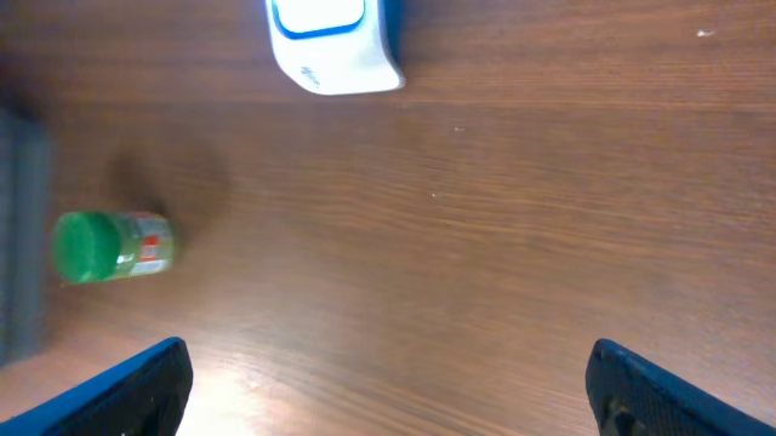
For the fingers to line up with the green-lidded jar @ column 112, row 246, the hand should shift 252mm to the left.
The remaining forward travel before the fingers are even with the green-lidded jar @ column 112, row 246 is 241mm.
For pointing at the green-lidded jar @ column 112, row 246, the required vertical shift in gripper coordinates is down.
